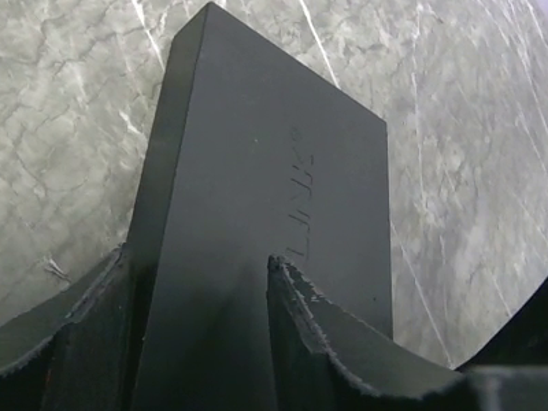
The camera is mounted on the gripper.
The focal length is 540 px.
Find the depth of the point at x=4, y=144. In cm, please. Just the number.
14.8

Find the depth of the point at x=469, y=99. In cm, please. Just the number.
38.2

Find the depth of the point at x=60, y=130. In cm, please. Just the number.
16.2

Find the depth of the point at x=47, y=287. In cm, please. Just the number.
14.4

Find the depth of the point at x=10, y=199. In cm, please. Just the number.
14.4

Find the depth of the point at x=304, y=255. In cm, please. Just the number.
18.0

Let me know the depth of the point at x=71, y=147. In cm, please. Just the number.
16.2

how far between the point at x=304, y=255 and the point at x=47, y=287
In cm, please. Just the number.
8.2

